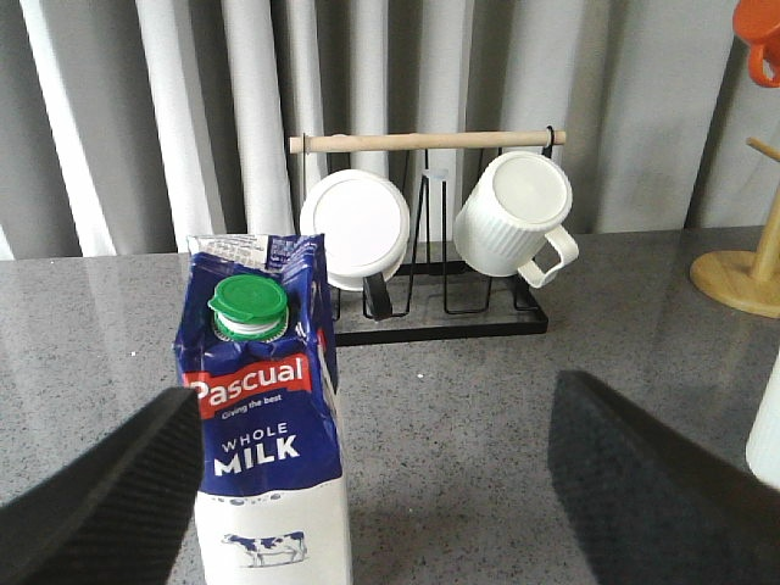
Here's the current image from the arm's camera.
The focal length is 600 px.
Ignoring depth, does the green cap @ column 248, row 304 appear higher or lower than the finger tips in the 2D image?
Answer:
In the 2D image, the green cap @ column 248, row 304 appears higher than the finger tips.
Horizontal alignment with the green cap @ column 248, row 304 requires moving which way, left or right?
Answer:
Looks like left.
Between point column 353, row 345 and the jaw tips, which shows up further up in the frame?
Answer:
In the frame, point column 353, row 345 appears further up.
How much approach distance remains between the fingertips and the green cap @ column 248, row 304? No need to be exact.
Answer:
Approximately 0.13 metres.
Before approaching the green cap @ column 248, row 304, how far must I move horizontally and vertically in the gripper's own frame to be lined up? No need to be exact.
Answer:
Move the gripper 0.06 metres left and 0.03 metres down.
